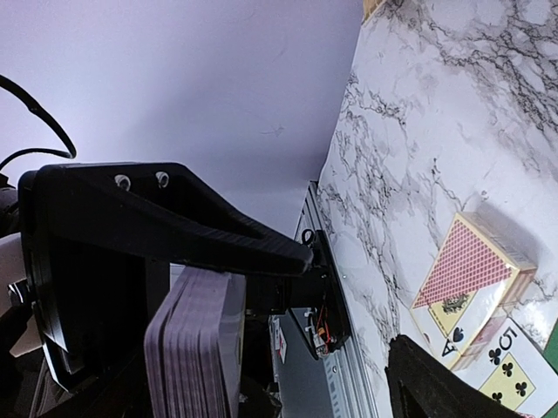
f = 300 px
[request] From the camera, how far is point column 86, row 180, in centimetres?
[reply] ~7.4 cm
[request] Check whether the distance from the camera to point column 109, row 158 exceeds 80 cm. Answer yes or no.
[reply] no
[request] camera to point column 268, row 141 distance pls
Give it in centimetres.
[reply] ~52.8 cm
